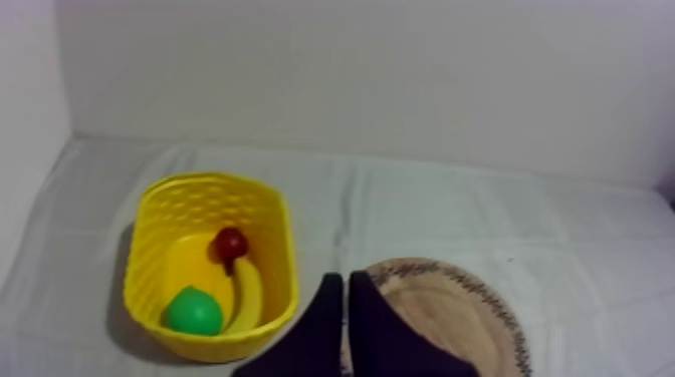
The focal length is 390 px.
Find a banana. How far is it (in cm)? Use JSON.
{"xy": [247, 297], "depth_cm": 49.8}
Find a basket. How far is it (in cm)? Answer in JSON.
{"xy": [206, 185], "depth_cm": 52.6}
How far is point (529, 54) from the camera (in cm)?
68.2
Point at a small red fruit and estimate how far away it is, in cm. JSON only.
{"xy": [232, 243], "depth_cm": 53.1}
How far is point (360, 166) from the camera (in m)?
0.796
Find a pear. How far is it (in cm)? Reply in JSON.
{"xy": [193, 310], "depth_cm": 42.2}
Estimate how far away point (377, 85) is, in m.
0.719
